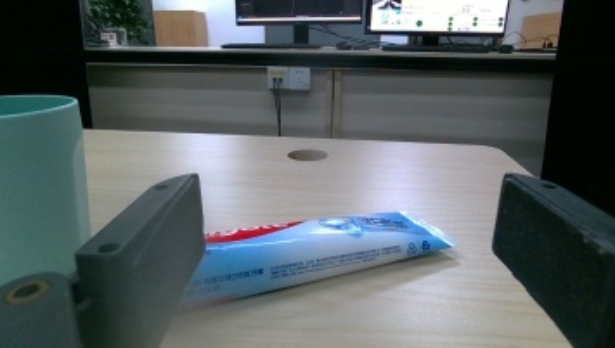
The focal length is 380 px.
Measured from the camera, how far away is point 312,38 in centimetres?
183.9

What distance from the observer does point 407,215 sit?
0.277m

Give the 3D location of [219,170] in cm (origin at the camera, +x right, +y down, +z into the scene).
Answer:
(-9.4, -0.4, 40.7)

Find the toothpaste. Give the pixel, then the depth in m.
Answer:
(314, 251), 0.214 m

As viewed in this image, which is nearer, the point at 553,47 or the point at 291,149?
the point at 291,149

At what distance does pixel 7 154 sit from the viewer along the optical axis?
182 mm

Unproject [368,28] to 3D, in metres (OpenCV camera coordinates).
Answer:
(0.271, -0.649, 1.659)

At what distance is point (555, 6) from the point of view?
241.5 cm

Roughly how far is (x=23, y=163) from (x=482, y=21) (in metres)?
1.689

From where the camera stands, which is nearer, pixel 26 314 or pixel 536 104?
pixel 26 314

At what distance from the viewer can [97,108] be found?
1.557 meters

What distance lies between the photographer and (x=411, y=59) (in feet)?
3.429

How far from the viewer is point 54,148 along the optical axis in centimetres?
19.8

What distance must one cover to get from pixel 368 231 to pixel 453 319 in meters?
0.068

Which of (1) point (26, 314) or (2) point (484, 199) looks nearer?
(1) point (26, 314)

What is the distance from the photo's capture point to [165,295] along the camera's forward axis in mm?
76

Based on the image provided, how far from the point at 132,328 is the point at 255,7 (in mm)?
1863

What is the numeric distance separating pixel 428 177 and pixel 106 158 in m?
0.371
